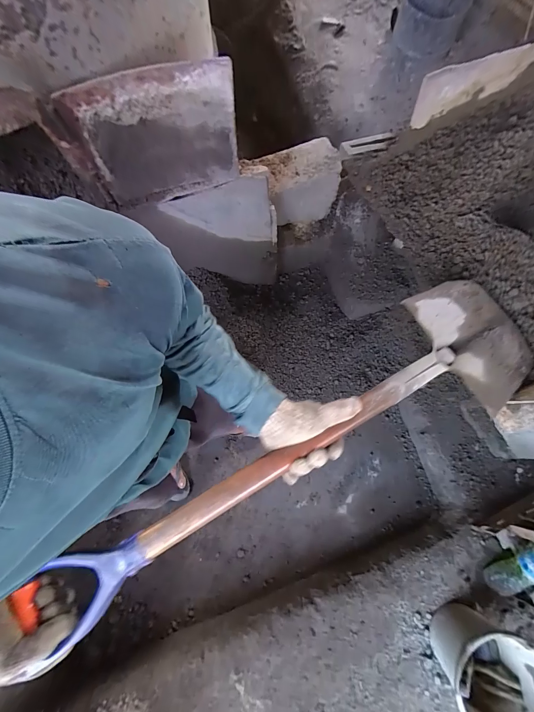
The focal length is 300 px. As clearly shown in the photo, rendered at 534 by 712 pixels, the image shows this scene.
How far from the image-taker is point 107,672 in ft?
3.04

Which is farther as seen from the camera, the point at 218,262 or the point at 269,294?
the point at 269,294

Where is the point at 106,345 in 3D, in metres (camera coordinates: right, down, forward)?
(-0.102, -0.007, 0.190)

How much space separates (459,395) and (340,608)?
873 millimetres

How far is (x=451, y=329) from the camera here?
1.613ft

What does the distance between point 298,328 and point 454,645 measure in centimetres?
119.4

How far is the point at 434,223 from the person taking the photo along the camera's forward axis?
1.975ft

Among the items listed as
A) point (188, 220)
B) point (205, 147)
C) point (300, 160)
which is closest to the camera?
point (205, 147)

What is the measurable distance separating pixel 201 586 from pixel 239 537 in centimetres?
20.9

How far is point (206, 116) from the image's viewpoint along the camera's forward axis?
736mm

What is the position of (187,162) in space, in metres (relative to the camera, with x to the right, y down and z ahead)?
(-0.225, -0.547, 0.846)

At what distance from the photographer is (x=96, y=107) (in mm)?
653

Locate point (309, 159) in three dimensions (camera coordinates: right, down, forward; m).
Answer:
(0.163, -0.755, 1.148)

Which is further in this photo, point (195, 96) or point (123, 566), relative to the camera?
point (195, 96)

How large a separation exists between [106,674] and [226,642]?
381 mm

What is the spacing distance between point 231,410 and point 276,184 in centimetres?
94.7

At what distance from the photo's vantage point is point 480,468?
114.0 cm

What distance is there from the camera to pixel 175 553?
1114 mm

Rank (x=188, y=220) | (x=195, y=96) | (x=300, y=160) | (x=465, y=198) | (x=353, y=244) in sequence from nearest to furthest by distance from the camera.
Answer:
1. (x=465, y=198)
2. (x=195, y=96)
3. (x=188, y=220)
4. (x=300, y=160)
5. (x=353, y=244)

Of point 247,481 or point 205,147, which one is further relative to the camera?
point 205,147

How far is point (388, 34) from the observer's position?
1.40 meters

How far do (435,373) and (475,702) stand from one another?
3.493 ft

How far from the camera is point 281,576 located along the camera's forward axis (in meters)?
1.12
